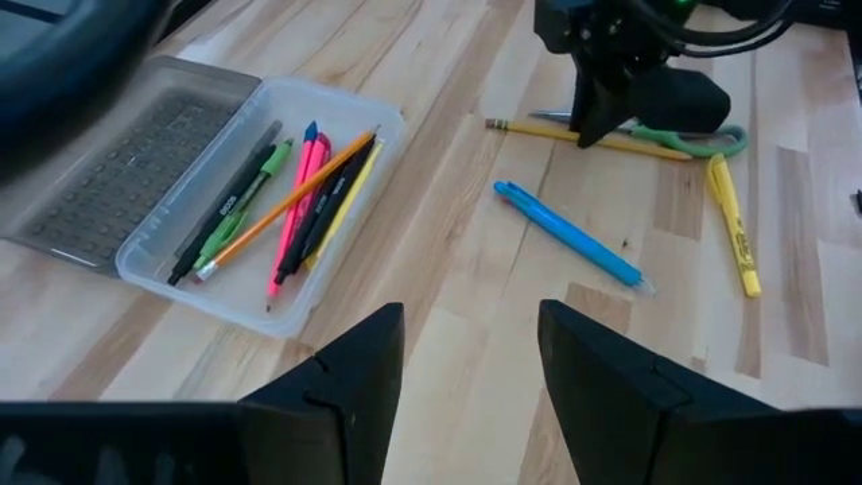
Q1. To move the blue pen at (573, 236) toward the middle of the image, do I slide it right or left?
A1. Left.

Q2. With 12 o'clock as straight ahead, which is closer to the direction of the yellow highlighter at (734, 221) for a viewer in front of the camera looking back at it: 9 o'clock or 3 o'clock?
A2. 9 o'clock.

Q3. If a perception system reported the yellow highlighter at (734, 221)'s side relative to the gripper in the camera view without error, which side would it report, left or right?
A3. Right.

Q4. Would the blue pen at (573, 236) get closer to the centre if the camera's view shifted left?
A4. No.

